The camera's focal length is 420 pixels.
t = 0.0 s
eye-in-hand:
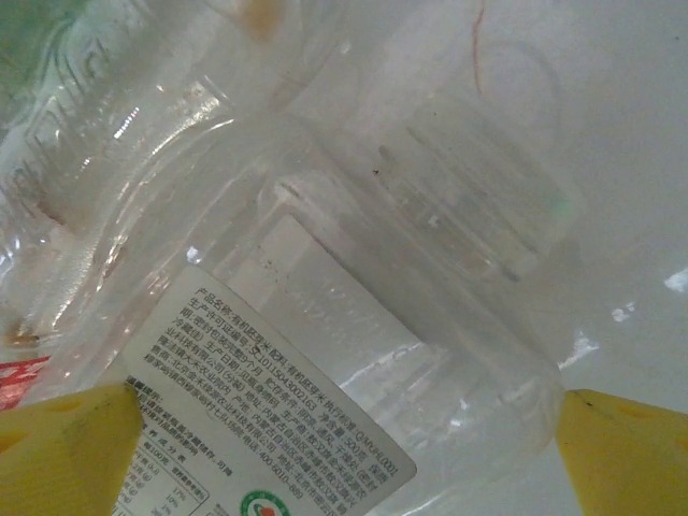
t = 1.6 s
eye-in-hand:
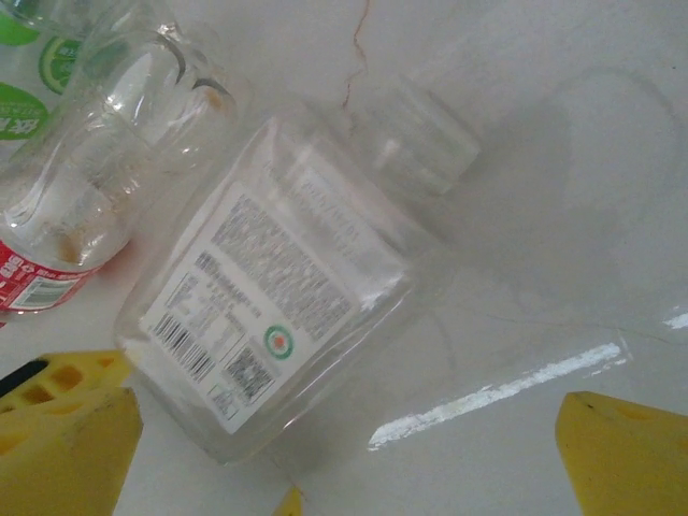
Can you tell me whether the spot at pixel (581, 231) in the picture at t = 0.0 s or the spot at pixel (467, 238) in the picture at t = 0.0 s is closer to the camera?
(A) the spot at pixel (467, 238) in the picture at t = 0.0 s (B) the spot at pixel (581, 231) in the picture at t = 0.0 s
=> (A) the spot at pixel (467, 238) in the picture at t = 0.0 s
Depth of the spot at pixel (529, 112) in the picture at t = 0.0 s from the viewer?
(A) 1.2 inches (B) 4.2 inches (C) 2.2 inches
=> (B) 4.2 inches
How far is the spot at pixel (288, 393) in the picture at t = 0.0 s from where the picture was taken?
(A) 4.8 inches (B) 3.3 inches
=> (B) 3.3 inches
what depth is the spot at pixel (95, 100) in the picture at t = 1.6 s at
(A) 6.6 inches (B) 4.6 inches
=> (A) 6.6 inches
